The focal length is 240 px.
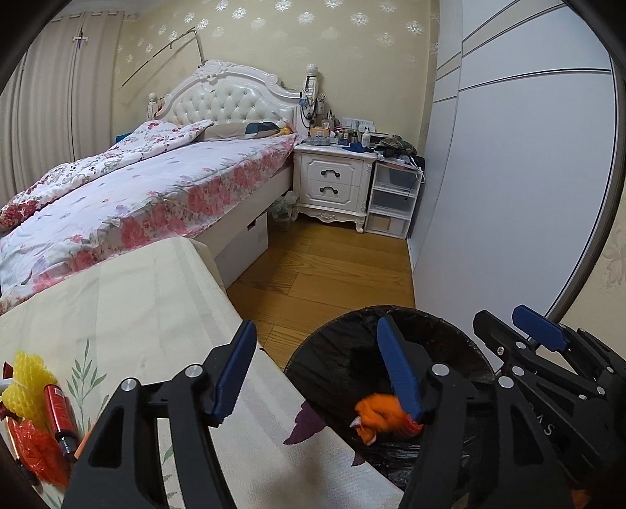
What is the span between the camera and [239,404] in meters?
0.141

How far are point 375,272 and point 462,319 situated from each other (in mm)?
756

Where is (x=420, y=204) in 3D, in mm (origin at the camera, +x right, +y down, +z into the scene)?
(691, -387, 1452)

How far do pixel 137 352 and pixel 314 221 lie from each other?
1.668 m

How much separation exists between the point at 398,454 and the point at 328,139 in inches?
67.06

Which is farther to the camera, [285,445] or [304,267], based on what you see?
[304,267]

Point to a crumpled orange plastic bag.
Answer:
[378,421]

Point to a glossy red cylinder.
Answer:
[59,417]

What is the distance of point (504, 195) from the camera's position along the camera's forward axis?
17.64 inches

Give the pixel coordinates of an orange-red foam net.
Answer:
(39, 456)

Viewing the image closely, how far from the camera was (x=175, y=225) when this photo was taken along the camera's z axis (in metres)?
0.635

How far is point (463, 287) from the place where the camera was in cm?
63.5

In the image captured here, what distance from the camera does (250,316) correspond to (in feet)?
3.349

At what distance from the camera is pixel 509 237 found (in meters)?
0.417

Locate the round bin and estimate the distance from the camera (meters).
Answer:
[450,345], 0.295 meters

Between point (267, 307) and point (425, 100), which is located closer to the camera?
point (267, 307)

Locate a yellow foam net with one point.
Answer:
(27, 386)

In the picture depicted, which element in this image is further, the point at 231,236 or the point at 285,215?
the point at 285,215

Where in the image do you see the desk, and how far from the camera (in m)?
[157,305], 0.205 m

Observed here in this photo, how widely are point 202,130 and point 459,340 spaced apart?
77.04 inches

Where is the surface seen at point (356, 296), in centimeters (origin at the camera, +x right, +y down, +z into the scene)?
(19.8, 16.4, 116.6)

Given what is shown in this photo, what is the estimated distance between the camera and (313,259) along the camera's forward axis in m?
1.397

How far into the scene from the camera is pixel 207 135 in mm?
1490
